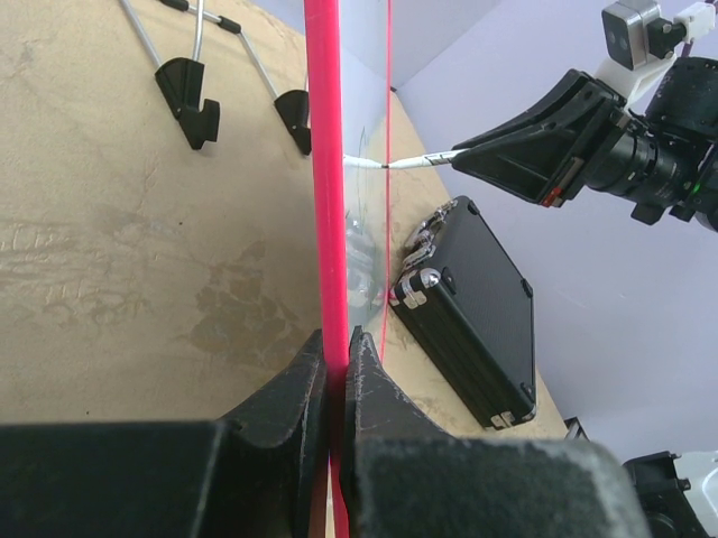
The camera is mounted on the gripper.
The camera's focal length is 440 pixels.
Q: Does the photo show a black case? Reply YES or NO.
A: YES
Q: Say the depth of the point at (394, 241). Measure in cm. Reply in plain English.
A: The depth at the point at (394, 241) is 55 cm.
